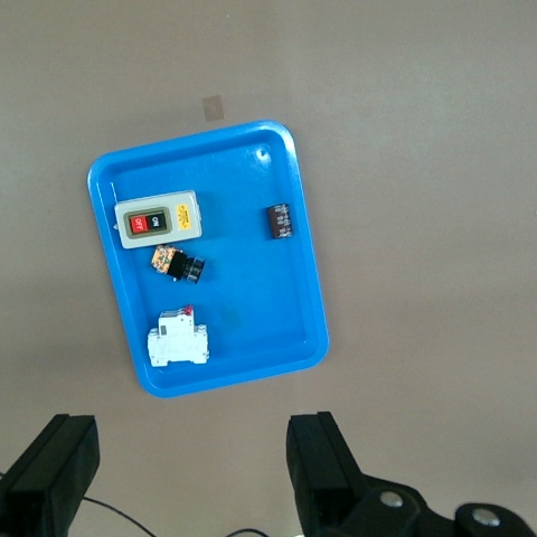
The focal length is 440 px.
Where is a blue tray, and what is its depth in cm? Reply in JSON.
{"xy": [255, 297], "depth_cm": 60.1}
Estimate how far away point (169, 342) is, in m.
0.575
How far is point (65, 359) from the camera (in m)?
0.611
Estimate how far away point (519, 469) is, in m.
0.666
